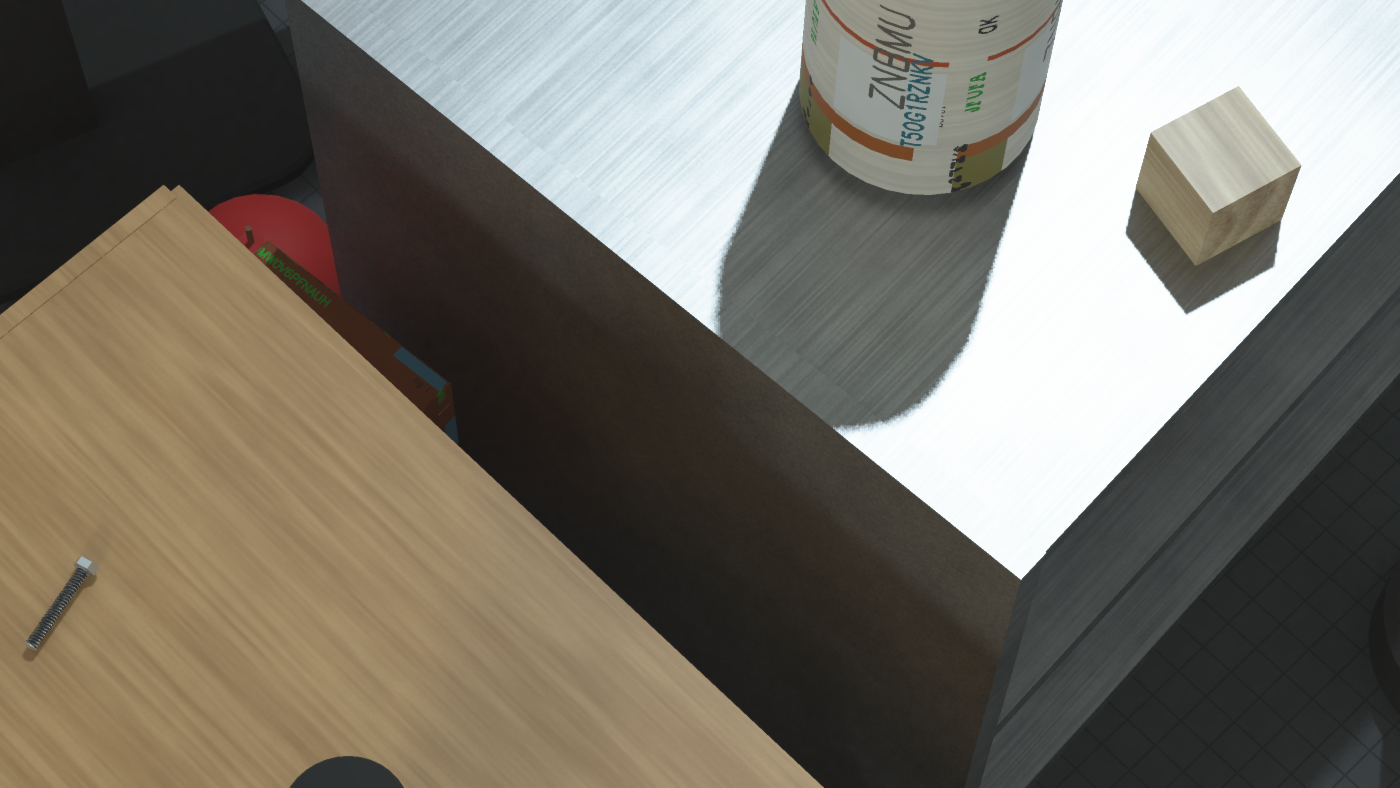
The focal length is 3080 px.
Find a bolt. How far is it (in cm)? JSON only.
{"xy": [62, 600], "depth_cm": 87.7}
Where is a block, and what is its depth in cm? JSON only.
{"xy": [1217, 175], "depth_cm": 89.1}
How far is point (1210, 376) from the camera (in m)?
0.90
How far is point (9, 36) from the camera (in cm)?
118.2
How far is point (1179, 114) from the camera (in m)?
0.94
